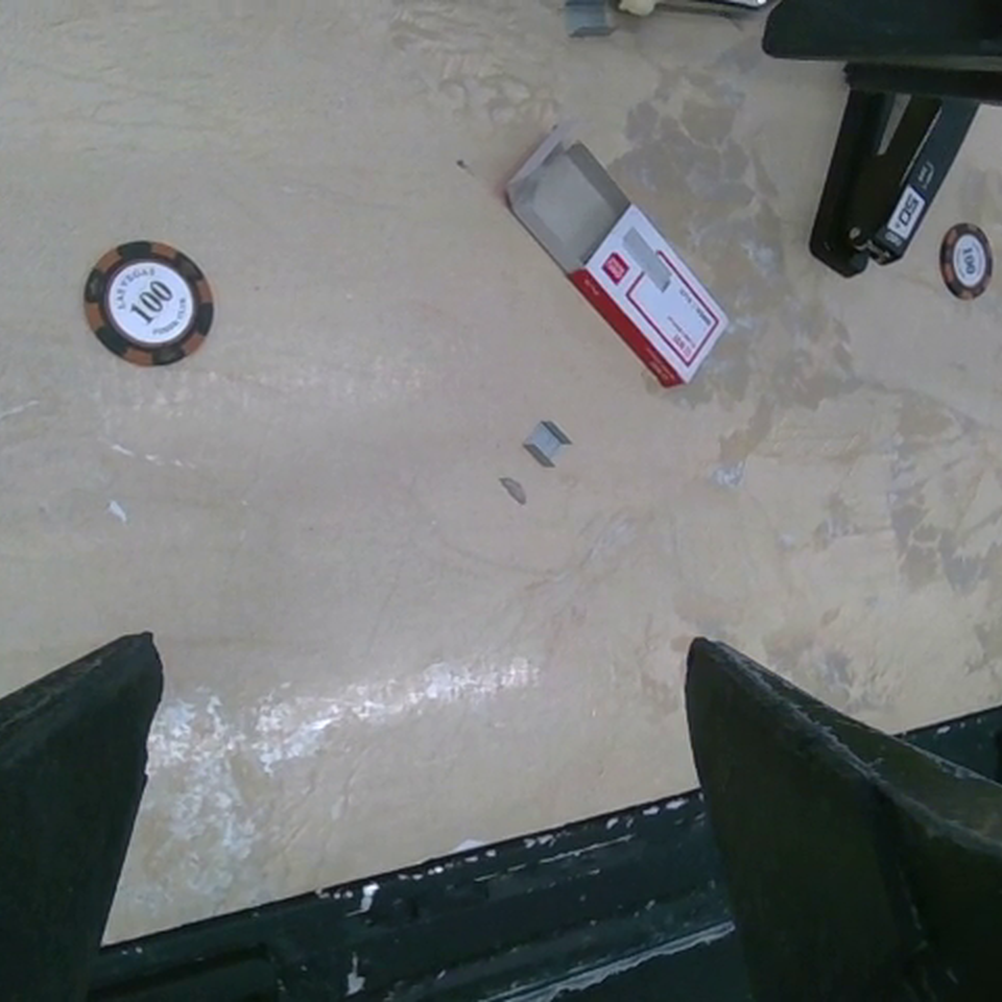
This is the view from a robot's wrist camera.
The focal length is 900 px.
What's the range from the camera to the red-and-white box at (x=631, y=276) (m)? 0.36 m from the camera.
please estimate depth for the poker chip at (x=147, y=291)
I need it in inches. 11 in, roughly.
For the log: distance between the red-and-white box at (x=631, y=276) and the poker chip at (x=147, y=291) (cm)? Around 18 cm.
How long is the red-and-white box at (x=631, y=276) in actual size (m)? Around 0.11 m, longest side.
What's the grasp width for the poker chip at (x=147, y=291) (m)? Looks like 0.04 m.
